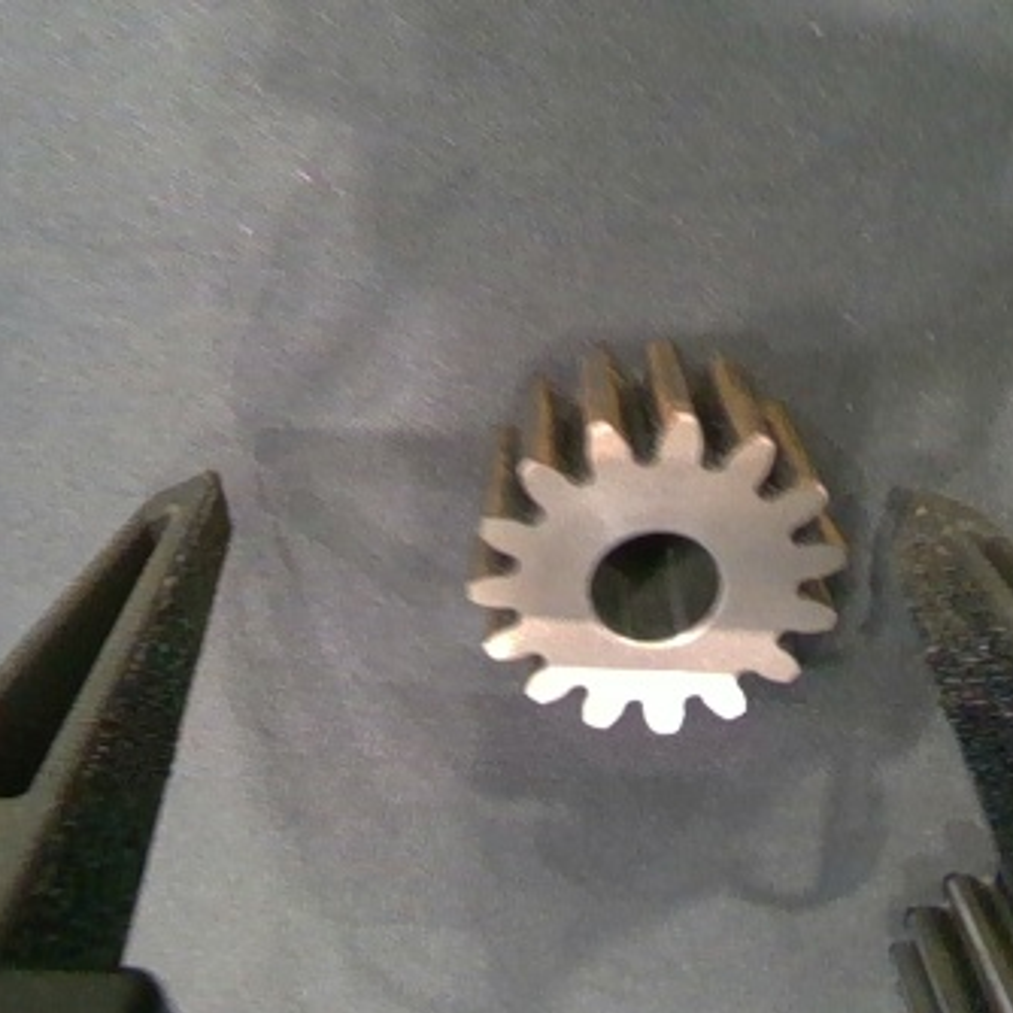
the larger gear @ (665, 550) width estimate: 4 centimetres
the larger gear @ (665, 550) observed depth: 12 centimetres
